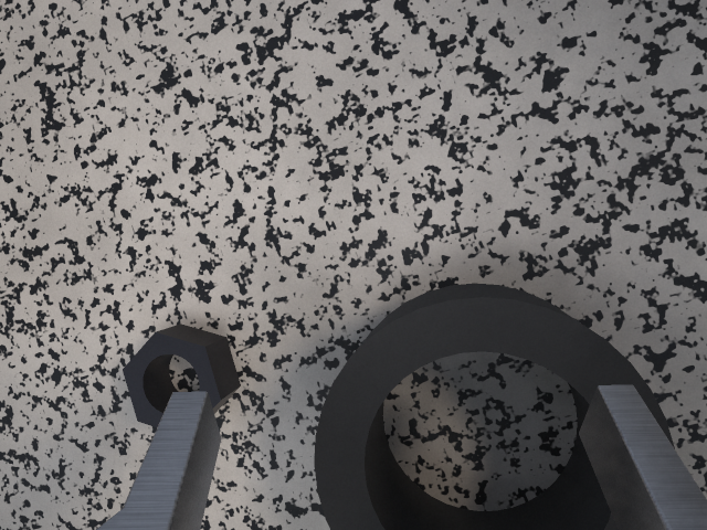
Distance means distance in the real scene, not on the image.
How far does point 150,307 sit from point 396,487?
13.0cm

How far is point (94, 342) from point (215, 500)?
91 mm

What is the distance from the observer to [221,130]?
221 millimetres

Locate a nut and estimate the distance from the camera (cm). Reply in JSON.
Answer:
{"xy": [156, 373], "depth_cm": 22.1}

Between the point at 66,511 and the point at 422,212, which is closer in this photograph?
the point at 422,212

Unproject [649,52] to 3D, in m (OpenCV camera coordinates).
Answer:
(0.108, -0.078, 0.189)

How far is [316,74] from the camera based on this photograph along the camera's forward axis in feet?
0.70

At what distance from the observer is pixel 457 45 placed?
202 mm

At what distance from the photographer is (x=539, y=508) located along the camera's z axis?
19.7cm

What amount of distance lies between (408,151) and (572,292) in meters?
0.08

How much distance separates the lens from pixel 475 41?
200 mm

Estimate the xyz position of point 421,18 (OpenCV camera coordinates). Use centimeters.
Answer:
(2.7, -9.7, 20.3)

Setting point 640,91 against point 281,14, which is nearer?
point 640,91

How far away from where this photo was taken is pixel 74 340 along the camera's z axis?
0.787 ft

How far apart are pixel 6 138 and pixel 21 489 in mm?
167

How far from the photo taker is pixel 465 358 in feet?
0.68

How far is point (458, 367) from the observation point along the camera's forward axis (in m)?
0.21

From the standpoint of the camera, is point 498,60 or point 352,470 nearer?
point 352,470
